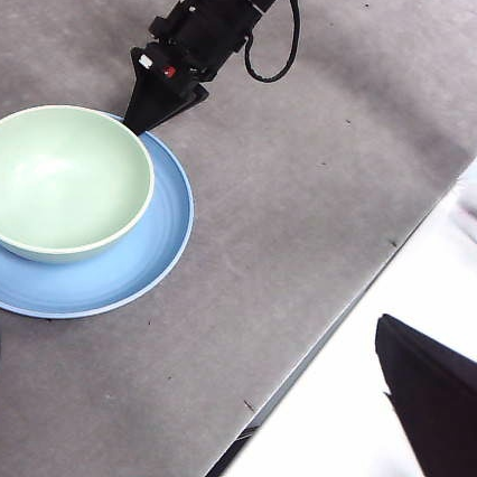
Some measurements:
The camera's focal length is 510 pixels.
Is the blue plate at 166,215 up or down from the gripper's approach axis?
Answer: down
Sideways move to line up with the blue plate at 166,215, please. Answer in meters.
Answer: left by 0.021 meters
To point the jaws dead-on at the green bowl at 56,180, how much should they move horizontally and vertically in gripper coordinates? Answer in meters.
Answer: left by 0.118 meters, down by 0.062 meters
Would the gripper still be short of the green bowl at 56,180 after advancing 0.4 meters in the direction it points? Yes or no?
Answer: no
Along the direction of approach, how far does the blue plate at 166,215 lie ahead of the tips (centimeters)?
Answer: 30.5 centimeters
